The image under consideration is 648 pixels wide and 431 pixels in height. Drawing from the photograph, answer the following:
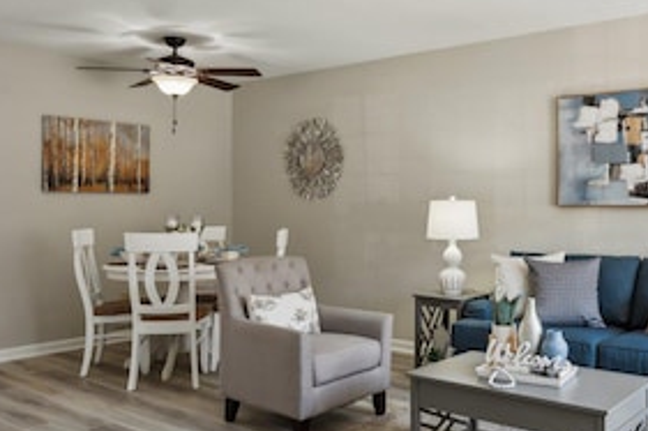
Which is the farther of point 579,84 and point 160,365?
point 160,365

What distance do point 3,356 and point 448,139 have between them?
3809 millimetres

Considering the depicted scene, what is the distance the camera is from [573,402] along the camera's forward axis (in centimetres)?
254

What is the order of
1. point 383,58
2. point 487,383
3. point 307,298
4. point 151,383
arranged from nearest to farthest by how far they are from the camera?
1. point 487,383
2. point 307,298
3. point 151,383
4. point 383,58

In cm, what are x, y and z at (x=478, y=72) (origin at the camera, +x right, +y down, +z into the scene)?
(119, -108, 514)

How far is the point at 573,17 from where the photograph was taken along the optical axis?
439 cm

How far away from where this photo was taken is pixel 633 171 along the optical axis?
14.0 ft

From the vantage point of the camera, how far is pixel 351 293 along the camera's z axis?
239 inches

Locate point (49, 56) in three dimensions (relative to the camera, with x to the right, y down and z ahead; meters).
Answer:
(-2.16, -1.28, 5.94)

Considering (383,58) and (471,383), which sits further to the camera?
(383,58)

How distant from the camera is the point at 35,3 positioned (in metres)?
4.54

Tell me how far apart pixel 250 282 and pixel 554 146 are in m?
2.30

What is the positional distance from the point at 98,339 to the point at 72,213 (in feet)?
3.59

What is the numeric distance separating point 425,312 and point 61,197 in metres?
3.21

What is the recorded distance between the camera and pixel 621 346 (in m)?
3.42

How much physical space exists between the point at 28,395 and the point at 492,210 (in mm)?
3326

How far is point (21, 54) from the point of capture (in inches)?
228

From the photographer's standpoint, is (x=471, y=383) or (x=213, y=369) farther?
(x=213, y=369)

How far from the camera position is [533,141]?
4.81 metres

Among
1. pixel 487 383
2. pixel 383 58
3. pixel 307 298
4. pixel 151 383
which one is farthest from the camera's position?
pixel 383 58

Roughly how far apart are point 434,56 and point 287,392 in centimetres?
307

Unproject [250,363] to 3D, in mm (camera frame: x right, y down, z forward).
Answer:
(-365, 773, 3709)

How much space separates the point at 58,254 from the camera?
19.8 feet
